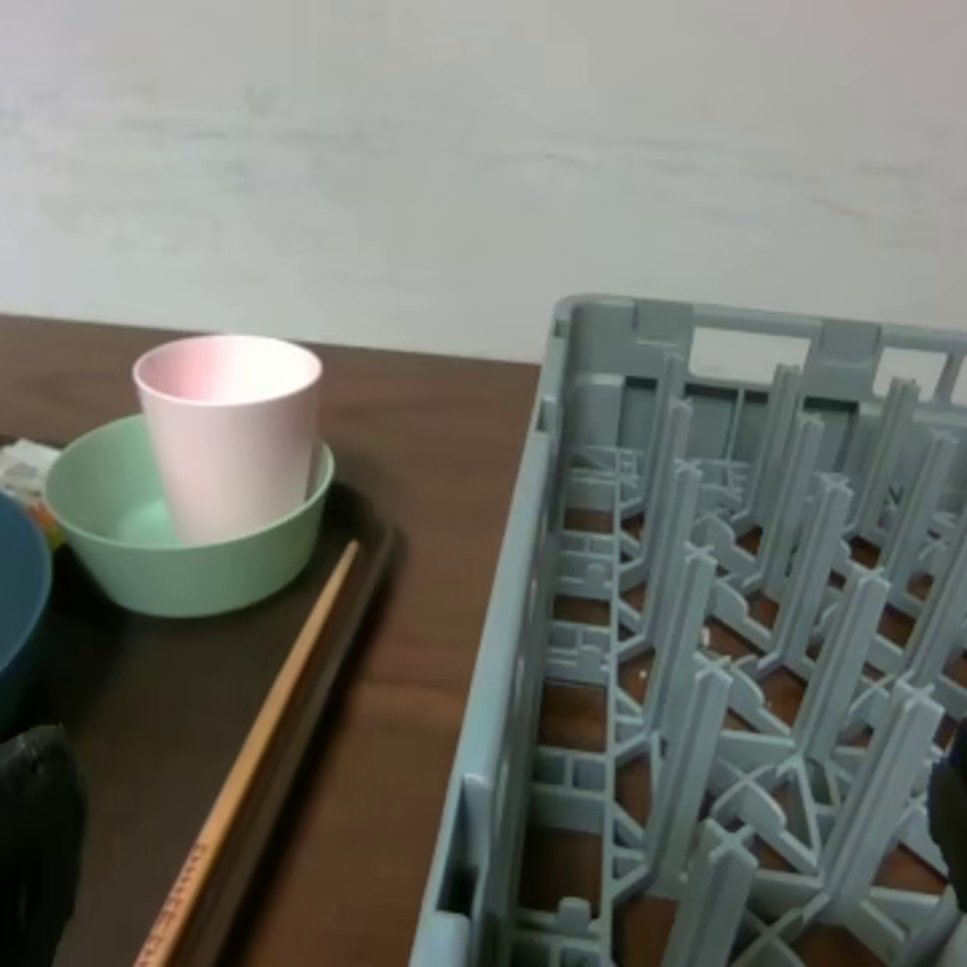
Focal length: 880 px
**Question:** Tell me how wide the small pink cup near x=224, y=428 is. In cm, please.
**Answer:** Roughly 6.6 cm

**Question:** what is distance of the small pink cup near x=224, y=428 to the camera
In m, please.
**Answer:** Roughly 0.337 m

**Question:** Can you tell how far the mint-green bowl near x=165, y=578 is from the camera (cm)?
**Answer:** Roughly 33.5 cm

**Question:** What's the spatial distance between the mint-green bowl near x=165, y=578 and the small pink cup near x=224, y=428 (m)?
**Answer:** Roughly 0.062 m

